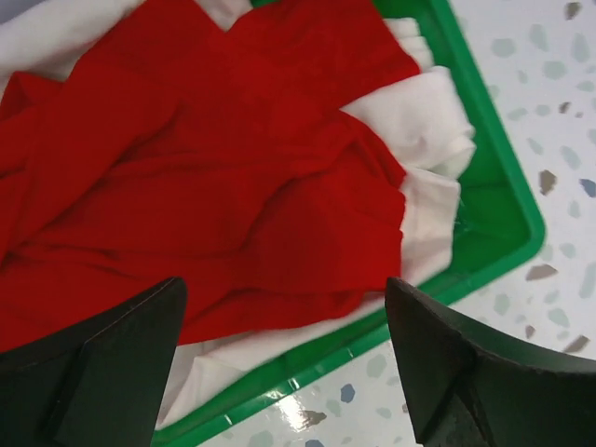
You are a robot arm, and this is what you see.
Q1. Left or right in the image: which way should the red cloth @ [196, 154] be moved to line up with the gripper? Answer in JSON.
A1. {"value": "right"}

Q2. Pretend the robot grabs the red cloth @ [196, 154] and brings it to the green plastic basket @ [499, 225]. Does the gripper carry it left or right in the frame? Answer in JSON.
A2. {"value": "right"}

Q3. Measured from the green plastic basket @ [499, 225], is the red cloth @ [196, 154] up or down in the camera frame? Answer in JSON.
A3. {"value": "up"}

Q4. Would the fingertips stop short of being level with the red cloth @ [196, 154] if the gripper moved 100 millimeters the way it points? Answer in JSON.
A4. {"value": false}

Q5. i'm wondering: would 30 millimeters forward leave the fingertips short of the green plastic basket @ [499, 225]? Answer in JSON.
A5. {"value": true}

